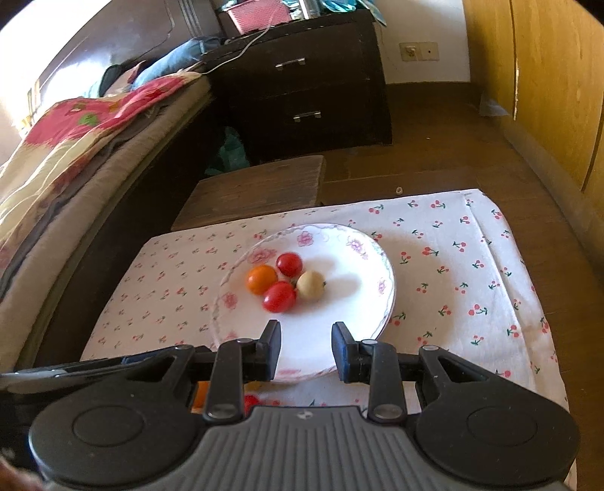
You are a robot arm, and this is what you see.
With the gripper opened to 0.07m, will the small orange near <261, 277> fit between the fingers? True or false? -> true
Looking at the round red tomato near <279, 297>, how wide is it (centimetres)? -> about 3.2cm
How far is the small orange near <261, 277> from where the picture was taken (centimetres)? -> about 29.5cm
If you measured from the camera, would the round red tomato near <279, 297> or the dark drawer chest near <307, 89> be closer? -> the round red tomato
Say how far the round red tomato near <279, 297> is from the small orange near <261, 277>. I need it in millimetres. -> about 34mm
